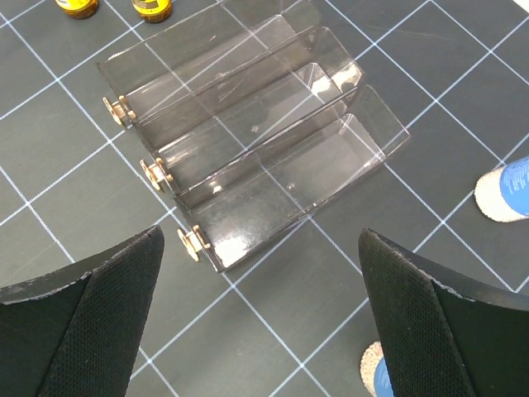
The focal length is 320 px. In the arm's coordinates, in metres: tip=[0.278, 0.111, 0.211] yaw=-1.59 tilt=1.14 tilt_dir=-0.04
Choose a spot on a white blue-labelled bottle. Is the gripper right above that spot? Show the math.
White blue-labelled bottle: pixel (502, 189)
Where the gripper would land: (253, 264)
Error right in the image ≈ 0.249 m
Error up in the image ≈ 0.073 m
Image right, in the arm's axes = (cos(yaw), sin(yaw)) = (cos(-1.59), sin(-1.59)) = (-0.019, -1.000)
Image up, in the arm's axes = (-sin(yaw), cos(yaw)) = (1.000, -0.019)
Move = error right × image right + error up × image up = 0.249 × (-0.019, -1.000) + 0.073 × (1.000, -0.019) = (0.068, -0.250) m
New position = tip + move = (0.278, 0.111) + (0.068, -0.250) = (0.346, -0.139) m
Distance to move = √(0.068² + (-0.250)²) = 0.259 m
Lined up (within 0.02 m)? 0.259 ≥ 0.02, so no
